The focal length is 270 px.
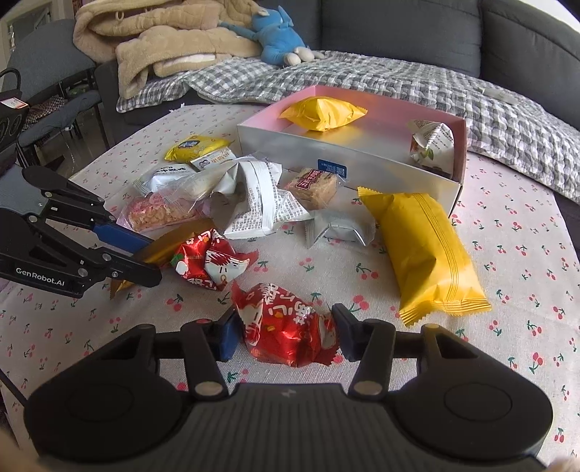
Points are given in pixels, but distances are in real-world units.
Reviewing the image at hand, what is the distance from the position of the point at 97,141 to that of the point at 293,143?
225.0cm

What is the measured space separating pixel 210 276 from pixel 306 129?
0.925 ft

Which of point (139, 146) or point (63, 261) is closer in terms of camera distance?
point (63, 261)

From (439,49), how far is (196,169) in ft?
2.71

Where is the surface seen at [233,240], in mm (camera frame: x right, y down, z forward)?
(-45, -6, 219)

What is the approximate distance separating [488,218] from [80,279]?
35.2 cm

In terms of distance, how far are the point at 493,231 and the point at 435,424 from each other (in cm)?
25.3

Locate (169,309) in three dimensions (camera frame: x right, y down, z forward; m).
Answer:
(-0.085, 0.045, 0.178)

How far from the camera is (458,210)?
0.773ft

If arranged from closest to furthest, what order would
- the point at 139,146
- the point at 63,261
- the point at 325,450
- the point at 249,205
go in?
the point at 325,450
the point at 63,261
the point at 249,205
the point at 139,146

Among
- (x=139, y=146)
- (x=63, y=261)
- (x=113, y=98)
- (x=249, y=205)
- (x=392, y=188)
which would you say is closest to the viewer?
(x=63, y=261)

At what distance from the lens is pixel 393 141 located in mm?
330

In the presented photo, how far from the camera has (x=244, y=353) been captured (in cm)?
15.4

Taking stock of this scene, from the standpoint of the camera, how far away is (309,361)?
0.12 m

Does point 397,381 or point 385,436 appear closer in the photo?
point 385,436

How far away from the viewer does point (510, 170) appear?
0.968 ft

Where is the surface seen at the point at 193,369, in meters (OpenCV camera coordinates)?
(-0.025, 0.033, 0.064)

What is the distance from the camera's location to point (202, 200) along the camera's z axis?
22.4 cm

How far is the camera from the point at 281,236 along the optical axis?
22.3cm

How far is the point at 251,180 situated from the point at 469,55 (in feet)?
2.93

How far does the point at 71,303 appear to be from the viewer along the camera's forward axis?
189 mm

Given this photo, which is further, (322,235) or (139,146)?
(139,146)

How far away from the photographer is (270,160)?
301 mm
